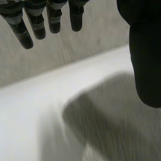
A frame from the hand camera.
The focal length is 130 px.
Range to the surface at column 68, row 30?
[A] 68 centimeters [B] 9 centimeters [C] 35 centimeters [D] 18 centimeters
[A] 68 centimeters
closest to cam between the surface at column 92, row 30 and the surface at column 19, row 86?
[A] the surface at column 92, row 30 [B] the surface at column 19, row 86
[B] the surface at column 19, row 86
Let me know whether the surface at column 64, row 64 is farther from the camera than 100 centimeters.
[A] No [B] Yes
[A] No
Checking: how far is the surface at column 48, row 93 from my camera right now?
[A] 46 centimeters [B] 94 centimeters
[A] 46 centimeters
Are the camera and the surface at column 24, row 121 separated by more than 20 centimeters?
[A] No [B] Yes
[B] Yes
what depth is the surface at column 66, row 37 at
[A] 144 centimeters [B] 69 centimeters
[B] 69 centimeters
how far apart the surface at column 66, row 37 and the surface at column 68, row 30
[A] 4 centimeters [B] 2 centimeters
[A] 4 centimeters
